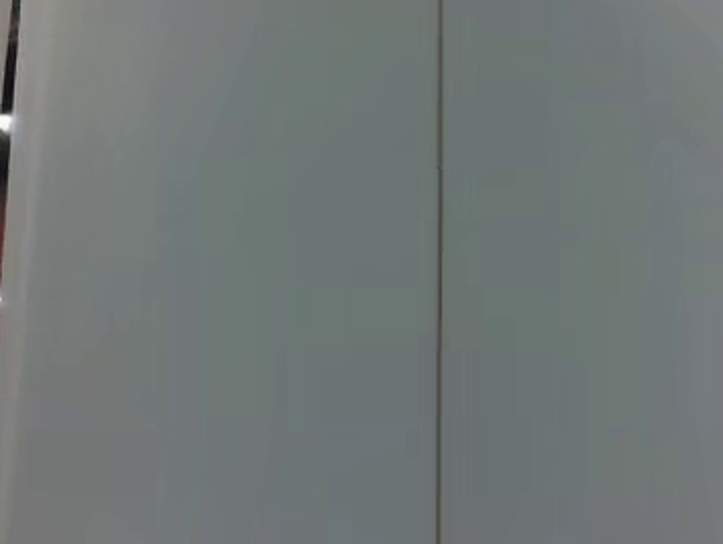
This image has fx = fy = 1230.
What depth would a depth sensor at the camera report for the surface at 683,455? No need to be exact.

About 488 mm

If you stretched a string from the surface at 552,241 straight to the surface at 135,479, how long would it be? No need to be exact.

About 339 mm

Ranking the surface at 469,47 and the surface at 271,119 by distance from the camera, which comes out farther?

The surface at 271,119

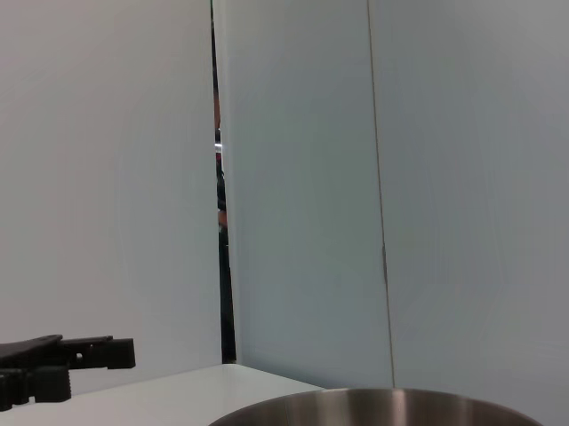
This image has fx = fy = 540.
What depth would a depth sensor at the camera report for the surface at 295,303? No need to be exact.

About 894 mm

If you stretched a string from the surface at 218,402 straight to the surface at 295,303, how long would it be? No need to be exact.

About 200 mm

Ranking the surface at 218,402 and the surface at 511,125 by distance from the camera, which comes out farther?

The surface at 218,402

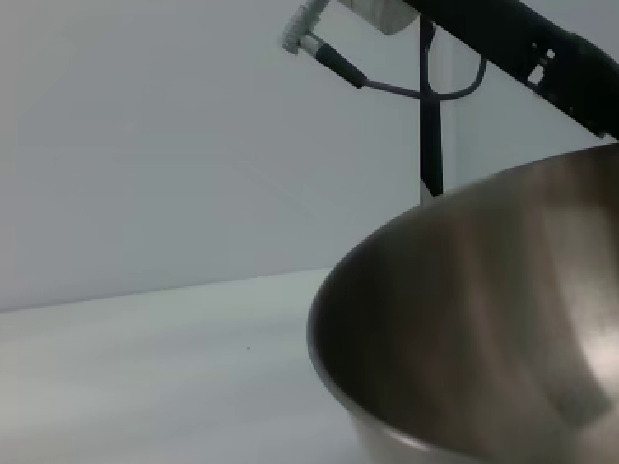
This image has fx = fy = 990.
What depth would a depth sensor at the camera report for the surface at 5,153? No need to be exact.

About 838 mm

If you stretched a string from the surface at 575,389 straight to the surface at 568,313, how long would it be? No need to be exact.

About 34 mm

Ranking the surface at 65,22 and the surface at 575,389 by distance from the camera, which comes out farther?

The surface at 65,22

